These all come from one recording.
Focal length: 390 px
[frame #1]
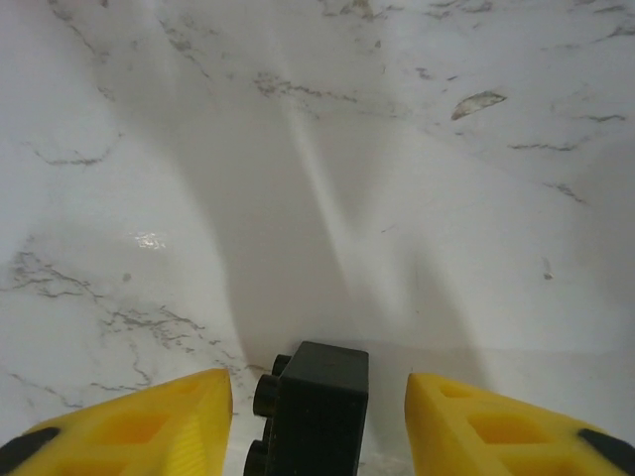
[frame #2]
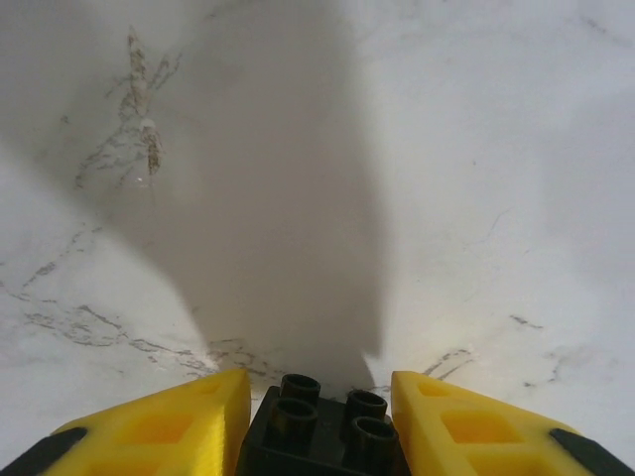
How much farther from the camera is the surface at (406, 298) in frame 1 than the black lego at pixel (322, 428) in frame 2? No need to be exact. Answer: 3 centimeters
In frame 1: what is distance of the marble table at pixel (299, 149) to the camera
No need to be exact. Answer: 11 centimeters
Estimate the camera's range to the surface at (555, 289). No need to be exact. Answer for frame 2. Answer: 9 centimeters
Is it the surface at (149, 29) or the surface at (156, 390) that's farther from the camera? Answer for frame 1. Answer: The surface at (149, 29)
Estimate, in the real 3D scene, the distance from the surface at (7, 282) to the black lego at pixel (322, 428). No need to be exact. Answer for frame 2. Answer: 10 centimeters
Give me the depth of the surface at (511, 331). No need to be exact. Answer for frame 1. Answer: 11 centimeters
